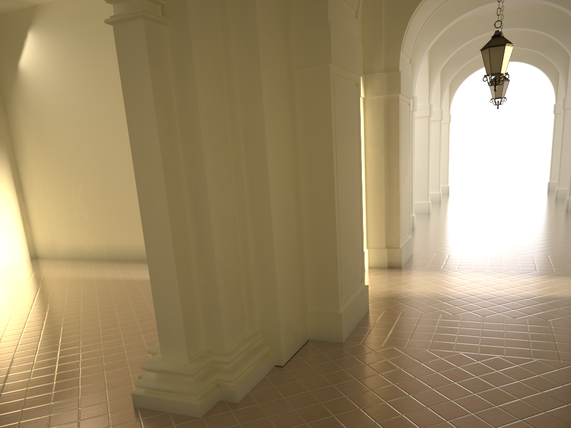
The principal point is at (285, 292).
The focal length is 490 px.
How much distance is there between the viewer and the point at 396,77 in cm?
971

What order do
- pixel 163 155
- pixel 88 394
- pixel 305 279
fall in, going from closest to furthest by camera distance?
pixel 163 155, pixel 88 394, pixel 305 279

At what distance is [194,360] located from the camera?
17.3ft

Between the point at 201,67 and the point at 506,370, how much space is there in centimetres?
465

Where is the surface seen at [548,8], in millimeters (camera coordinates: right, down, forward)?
(8497, -9140, 15749)

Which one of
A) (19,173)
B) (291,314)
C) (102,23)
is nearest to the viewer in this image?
(291,314)

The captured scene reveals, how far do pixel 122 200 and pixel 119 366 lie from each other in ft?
26.0

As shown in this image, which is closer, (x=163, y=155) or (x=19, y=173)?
(x=163, y=155)

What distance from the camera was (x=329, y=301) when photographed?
6.72 m

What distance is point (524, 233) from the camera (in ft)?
44.8

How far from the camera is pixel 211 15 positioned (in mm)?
4893

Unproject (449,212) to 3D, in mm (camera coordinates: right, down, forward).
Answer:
(6286, -3046, 18757)

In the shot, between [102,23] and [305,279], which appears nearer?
[305,279]

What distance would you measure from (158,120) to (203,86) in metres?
0.62

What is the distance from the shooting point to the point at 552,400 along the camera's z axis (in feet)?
16.1

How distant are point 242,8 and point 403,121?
20.1 feet

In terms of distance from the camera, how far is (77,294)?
34.0ft

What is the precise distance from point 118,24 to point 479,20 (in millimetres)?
16080

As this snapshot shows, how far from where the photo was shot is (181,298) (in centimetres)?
508

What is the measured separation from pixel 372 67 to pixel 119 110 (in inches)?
259

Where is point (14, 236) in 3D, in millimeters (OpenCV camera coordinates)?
(-8034, -1639, 14462)

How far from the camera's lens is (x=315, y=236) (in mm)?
6531

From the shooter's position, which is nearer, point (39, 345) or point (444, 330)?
point (444, 330)
